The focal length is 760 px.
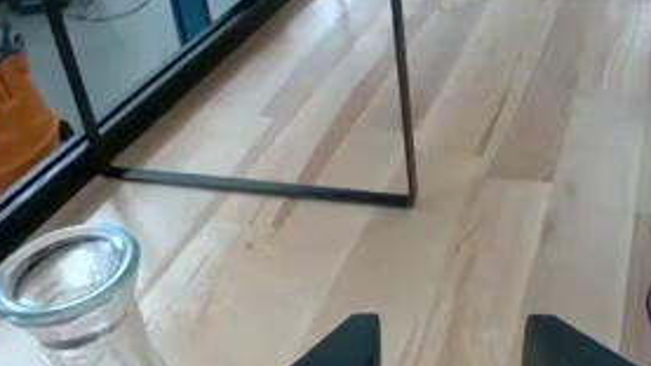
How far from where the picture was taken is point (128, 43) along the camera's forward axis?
312.3 cm

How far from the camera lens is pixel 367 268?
1.225 feet

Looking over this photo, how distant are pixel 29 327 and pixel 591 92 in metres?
0.406

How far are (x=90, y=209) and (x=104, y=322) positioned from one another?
286 millimetres

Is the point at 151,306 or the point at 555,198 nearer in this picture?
the point at 151,306

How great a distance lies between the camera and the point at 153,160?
49.4cm

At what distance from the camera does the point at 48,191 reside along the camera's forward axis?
1.510ft

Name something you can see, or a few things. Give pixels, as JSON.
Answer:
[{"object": "clear vase", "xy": [71, 292]}]

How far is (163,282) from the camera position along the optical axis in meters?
0.389

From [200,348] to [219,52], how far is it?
327 mm

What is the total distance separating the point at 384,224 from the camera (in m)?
0.402

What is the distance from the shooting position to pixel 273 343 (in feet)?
1.111

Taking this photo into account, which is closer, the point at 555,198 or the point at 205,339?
the point at 205,339

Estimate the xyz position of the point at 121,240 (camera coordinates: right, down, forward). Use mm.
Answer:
(-50, 14, 193)

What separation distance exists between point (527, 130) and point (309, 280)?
178 millimetres

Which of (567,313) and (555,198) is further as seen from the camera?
(555,198)

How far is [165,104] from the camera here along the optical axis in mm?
556

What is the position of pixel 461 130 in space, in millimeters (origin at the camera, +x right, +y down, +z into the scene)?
(86, -33, 472)
